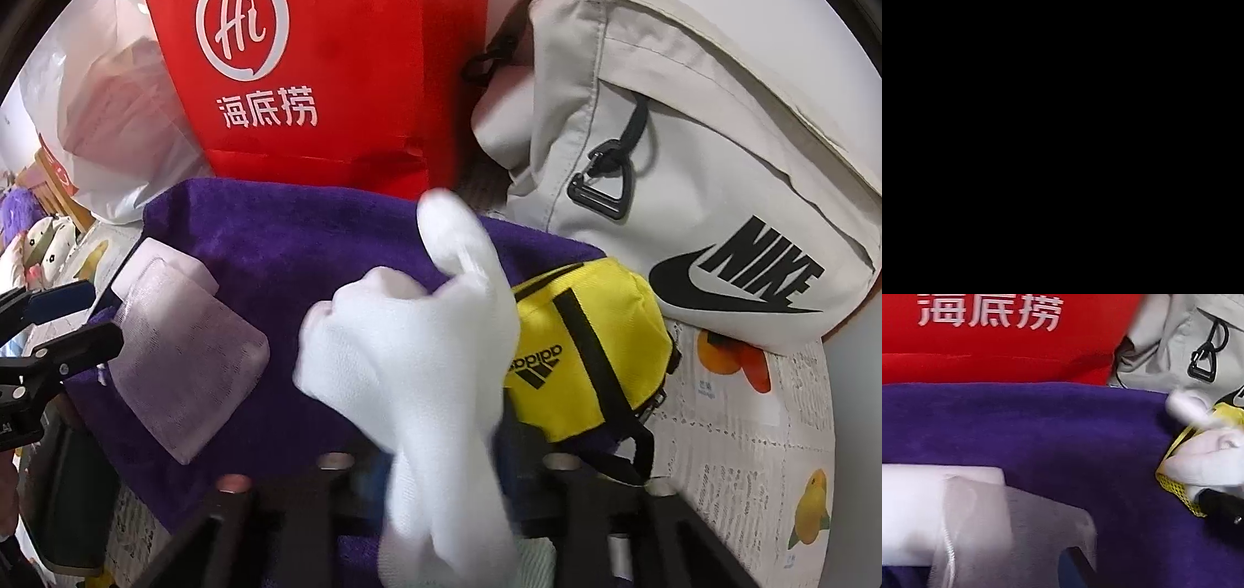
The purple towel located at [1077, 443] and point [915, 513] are 15.0 centimeters apart.
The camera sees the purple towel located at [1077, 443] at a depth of 25.8 centimeters.
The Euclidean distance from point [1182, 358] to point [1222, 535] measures 16.5 centimeters.
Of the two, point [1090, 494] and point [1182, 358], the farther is point [1182, 358].
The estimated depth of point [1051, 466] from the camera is 23.5 centimeters.
